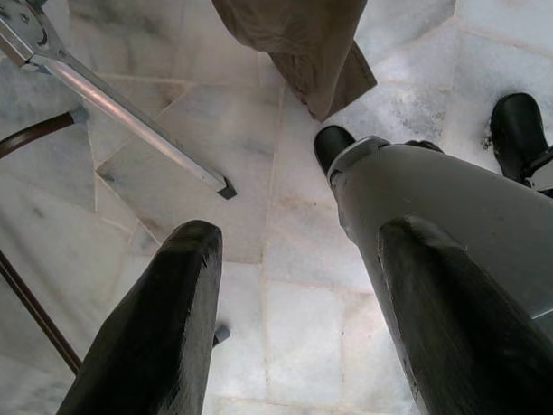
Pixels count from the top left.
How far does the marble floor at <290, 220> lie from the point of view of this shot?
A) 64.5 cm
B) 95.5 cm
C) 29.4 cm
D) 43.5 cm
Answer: A)
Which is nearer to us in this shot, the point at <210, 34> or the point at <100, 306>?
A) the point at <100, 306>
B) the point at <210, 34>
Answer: B)
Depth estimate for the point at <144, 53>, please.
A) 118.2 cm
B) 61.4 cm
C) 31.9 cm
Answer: B)
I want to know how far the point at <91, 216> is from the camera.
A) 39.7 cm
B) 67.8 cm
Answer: B)
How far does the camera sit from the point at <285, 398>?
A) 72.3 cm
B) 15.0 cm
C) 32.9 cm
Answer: A)
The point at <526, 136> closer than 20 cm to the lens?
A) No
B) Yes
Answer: A)
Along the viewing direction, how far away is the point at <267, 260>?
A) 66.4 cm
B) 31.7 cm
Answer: A)
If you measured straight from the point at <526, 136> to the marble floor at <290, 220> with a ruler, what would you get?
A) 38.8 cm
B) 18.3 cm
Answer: A)
